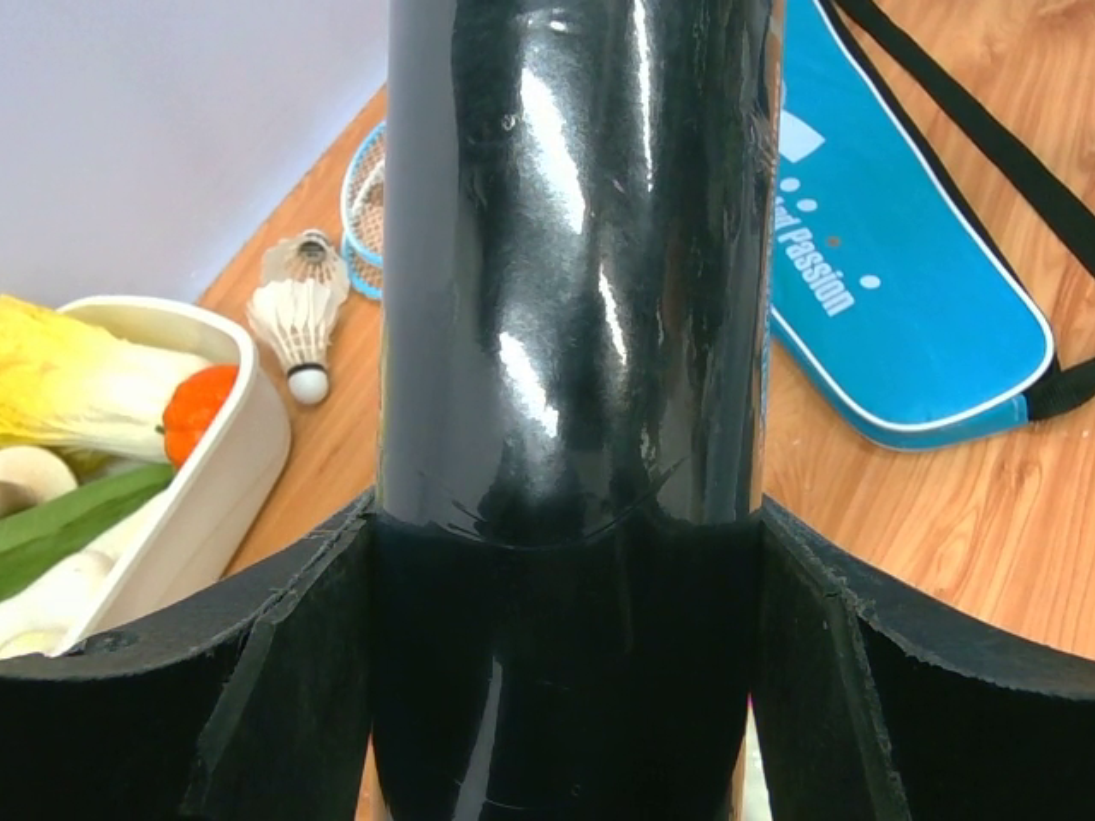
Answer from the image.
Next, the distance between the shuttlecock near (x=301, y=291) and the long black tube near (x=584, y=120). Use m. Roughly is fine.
0.48 metres

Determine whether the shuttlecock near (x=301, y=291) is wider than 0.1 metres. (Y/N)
N

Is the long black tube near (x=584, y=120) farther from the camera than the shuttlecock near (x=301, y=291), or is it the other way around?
the shuttlecock

